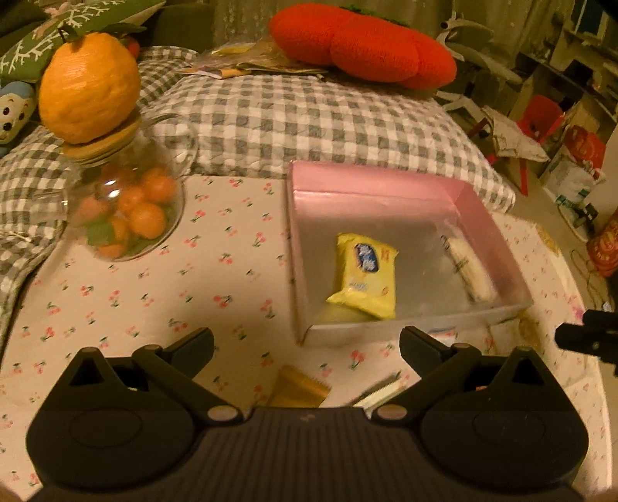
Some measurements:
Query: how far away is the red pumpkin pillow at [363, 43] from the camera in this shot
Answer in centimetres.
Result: That's 33.0 cm.
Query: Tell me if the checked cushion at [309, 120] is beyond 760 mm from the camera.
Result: no
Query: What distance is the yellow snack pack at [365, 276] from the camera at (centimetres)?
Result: Depth: 25.2 cm.
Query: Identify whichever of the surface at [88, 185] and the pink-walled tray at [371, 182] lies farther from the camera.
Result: The farther one is the pink-walled tray at [371, 182].
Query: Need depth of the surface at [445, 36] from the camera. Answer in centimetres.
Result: It's about 114.0 cm away.
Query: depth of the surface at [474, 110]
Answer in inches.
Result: The camera is 55.4 in from the surface at [474, 110].
